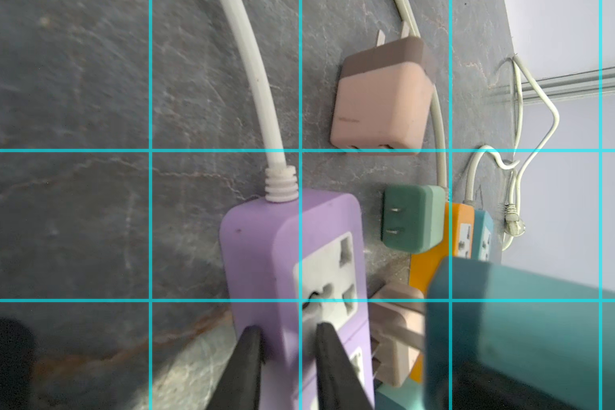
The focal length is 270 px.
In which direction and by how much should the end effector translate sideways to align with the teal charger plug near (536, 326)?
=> Estimate: 55 millimetres to the right.
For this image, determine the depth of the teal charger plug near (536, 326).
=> It's roughly 58 millimetres from the lens.
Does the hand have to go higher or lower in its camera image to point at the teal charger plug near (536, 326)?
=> Shift up, then it points at the teal charger plug near (536, 326).
